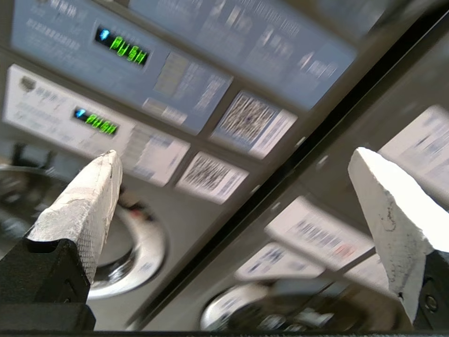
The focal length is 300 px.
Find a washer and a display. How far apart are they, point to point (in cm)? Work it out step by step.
Washer: at (67, 78), depth ≈ 42.0 cm
Display: at (128, 50), depth ≈ 38.9 cm
Offset in the image plane ≈ 9.6 cm
Depth offset = 42.0 - 38.9 = 3.1 cm
Distance = √(offset in the image plane² + depth offset²) = √(9.6² + 3.1²) = 10.1 cm
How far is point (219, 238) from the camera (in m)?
0.737
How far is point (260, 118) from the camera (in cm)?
45.3
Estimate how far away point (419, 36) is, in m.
0.403
